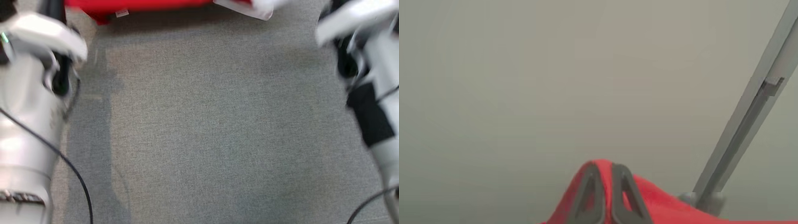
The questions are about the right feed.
Input: For this image, determine the depth of the spot at x=531, y=19.
Output: 0.409 m.
Input: How do the spot at x=651, y=30 and the spot at x=509, y=171 compare, which is closer to the camera?
Output: The spot at x=651, y=30.
Input: How far away from the viewer does the spot at x=690, y=34 sit?
Output: 0.448 m.
Input: Give the depth of the spot at x=784, y=163 relative to the camera.
Output: 0.607 m.
Input: How much is the distance from the spot at x=509, y=171 to the spot at x=651, y=30?
Output: 0.326 m.
Input: does the spot at x=740, y=65 exceed 0.8 m in distance from the camera
Output: No.
